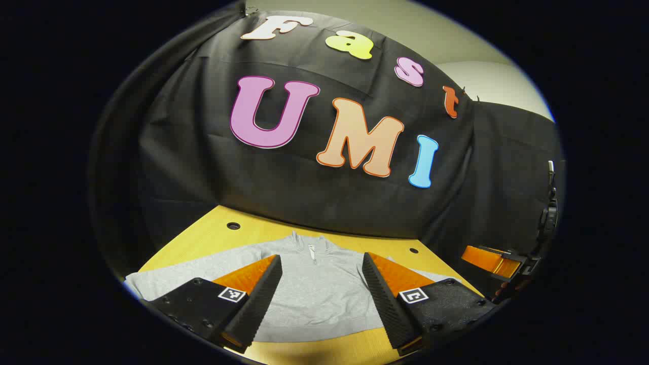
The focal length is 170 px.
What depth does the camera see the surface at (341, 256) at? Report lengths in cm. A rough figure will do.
Looking through the camera, the surface at (341, 256) is about 49 cm away.
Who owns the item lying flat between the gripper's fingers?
The photo can't tell us who owns it.
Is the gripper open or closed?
The gripper is open.
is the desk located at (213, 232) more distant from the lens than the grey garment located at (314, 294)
yep
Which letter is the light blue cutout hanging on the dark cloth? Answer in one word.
I
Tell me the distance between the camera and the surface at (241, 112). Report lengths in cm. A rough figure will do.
Along the camera's viewing axis, the surface at (241, 112) is 48 cm out.
